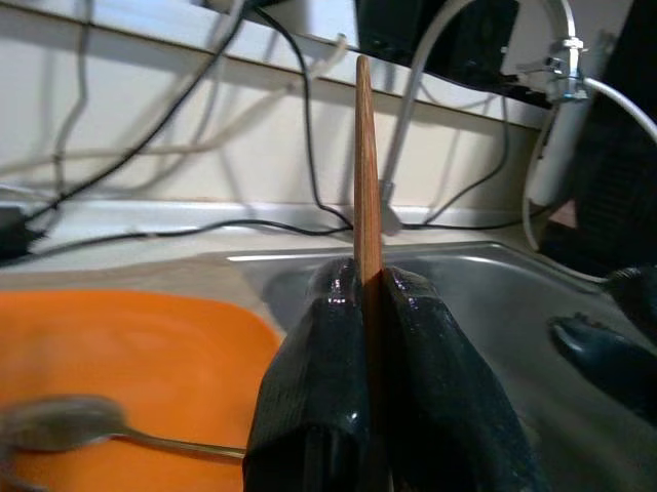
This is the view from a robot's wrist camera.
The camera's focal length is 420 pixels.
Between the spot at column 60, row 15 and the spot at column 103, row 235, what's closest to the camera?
spot at column 60, row 15
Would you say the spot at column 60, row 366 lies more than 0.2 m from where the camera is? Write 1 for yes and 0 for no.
1
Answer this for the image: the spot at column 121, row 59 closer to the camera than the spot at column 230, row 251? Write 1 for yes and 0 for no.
1
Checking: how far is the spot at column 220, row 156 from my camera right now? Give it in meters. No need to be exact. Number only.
0.49
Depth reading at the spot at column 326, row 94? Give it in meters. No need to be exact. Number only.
0.53
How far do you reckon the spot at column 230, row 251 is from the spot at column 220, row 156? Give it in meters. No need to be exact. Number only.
0.12
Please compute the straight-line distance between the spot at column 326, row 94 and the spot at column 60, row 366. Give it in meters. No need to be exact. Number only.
0.42
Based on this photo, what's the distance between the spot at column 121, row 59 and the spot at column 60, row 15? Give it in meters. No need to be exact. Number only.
0.06
